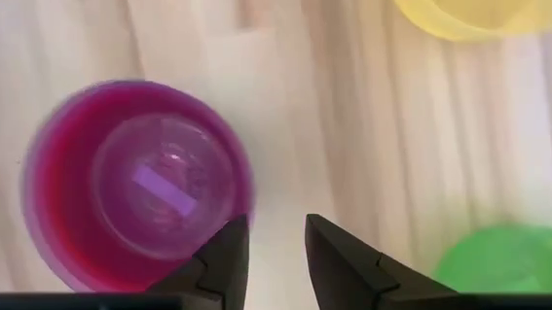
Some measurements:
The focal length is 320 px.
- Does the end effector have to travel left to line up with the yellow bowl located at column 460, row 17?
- No.
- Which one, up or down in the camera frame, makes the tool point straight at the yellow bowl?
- Up.
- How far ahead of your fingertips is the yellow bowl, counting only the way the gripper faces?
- Approx. 12.8 centimetres.
